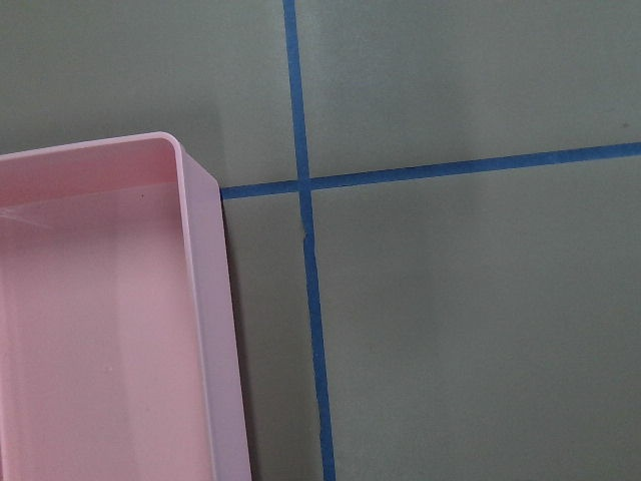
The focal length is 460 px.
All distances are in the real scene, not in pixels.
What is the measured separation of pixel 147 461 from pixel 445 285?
29.1 centimetres

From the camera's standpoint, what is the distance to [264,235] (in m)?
0.395

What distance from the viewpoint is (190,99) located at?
0.407 metres

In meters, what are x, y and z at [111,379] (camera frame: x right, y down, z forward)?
(-0.181, 0.121, 0.399)

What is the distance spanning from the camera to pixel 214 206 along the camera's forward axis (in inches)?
14.74

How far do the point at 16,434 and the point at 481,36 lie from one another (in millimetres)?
526

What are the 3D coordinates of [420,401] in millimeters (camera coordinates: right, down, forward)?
(80, 132, 377)

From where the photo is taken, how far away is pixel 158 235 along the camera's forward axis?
0.401 metres

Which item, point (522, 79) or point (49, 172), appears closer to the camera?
point (49, 172)

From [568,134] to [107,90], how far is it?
397 millimetres

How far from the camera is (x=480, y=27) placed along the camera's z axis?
387 mm

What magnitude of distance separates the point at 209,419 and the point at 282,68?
0.285 m

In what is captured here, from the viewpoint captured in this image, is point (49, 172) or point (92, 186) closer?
point (49, 172)

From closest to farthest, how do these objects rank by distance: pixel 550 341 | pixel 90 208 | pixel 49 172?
pixel 49 172, pixel 550 341, pixel 90 208

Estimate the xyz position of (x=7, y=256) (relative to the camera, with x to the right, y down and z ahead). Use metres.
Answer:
(-0.281, 0.015, 0.413)

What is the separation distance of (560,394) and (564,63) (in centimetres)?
26.8

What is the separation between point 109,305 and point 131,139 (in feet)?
0.552

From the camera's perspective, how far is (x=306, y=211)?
39.3 centimetres

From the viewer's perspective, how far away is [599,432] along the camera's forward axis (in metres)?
0.363

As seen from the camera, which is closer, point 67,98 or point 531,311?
point 531,311

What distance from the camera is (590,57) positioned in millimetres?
377

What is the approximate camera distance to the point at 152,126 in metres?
0.409

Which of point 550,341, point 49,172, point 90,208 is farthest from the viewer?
point 90,208
